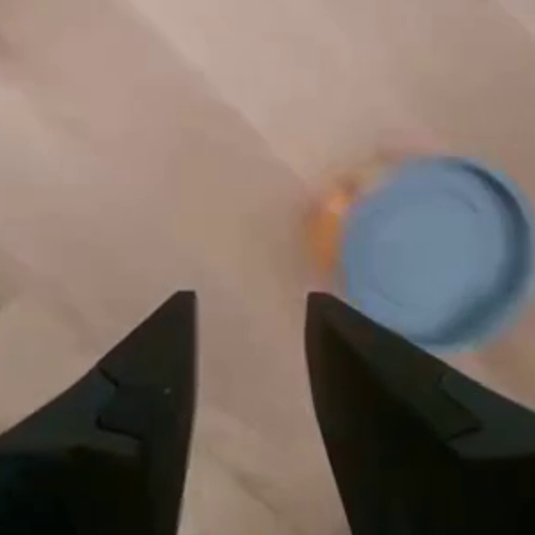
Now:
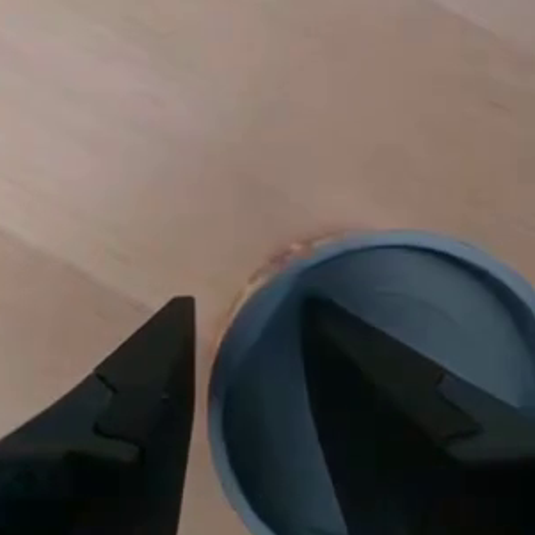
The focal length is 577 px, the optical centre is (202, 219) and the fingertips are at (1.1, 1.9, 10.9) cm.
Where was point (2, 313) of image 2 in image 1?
[213, 165]
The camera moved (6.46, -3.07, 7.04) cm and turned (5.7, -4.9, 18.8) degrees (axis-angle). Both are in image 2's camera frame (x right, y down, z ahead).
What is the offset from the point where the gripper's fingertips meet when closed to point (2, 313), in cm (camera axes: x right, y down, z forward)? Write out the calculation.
Match in image 1: (213, 165)
Lens distortion: small
Without the rotation = (213, 165) rotated by (-5.7, 4.9, -18.8) degrees = (253, 213)
Shift in x = 253 − 2 = 251 px
Pixels from centre = 253 − 202 = 51 px
Depth = (focal length × move right − pixels from centre × move ahead) / shift = (577 × 6.46 − 51 × 7.04) / 251 = (3727.42 − 359.04) / 251 = 3368.38 / 251 = 13.4 cm
Right of the camera = (x − centre x) × depth / focal length = (2 − 202) × 13.4 / 577 = -4.6 cm
Down from the camera = (y − centre y) × depth / focal length = (313 − 219) × 13.4 / 577 = 2.2 cm
Offset = (right, down, depth) − fingertips = (-4.6, 2.2, 13.4) − (1.1, 1.9, 10.9) = (-5.7, 0.3, 2.5) cm
If I closed now, would that point be between the fingertips? no
